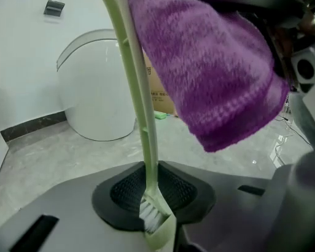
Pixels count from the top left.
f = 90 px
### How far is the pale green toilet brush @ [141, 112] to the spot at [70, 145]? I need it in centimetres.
49.5 cm

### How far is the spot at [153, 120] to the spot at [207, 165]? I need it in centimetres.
29.9 cm

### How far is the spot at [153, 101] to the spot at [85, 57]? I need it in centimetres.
72.9 cm

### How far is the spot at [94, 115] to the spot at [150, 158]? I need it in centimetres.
35.6 cm

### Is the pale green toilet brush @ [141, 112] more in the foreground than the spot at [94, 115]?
yes

